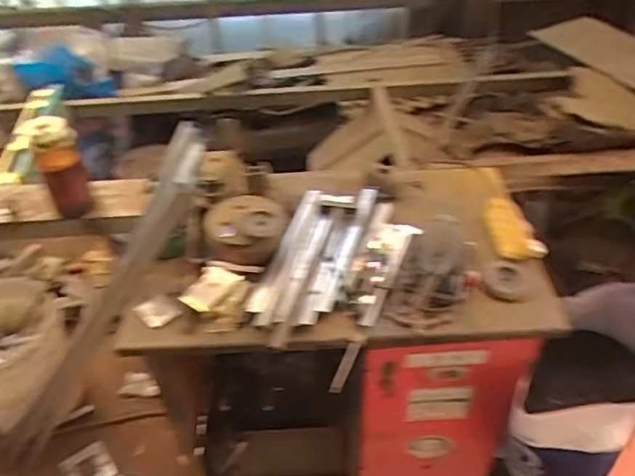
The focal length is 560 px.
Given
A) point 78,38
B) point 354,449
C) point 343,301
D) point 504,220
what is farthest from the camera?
point 78,38

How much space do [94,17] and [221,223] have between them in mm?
1756

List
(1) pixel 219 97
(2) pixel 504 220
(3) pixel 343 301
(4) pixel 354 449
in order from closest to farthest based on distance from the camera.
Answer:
1. (3) pixel 343 301
2. (2) pixel 504 220
3. (4) pixel 354 449
4. (1) pixel 219 97

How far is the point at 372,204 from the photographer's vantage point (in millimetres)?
1248

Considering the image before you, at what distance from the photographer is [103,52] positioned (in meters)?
2.077

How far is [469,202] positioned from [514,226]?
0.232m

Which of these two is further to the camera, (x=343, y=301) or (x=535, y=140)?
(x=535, y=140)

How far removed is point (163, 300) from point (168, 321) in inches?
2.24

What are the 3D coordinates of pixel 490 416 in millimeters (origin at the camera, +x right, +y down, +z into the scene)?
(392, 405, 1256)

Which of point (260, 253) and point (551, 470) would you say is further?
point (551, 470)

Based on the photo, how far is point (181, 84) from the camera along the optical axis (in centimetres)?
197.9

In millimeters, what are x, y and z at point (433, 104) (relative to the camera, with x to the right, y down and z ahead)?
(468, -541, 2242)

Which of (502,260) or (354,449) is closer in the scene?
(502,260)

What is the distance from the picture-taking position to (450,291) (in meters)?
1.029

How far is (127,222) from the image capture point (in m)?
1.204

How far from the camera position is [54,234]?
1240mm

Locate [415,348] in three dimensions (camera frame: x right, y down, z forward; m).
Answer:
(0.179, 0.203, 1.018)

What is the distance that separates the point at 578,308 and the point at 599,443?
0.280 m

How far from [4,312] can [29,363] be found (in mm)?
292

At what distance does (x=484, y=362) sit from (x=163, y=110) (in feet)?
4.781

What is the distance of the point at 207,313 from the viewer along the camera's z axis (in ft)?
3.299

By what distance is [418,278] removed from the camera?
40.71 inches

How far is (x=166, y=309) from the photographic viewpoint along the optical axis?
3.361ft
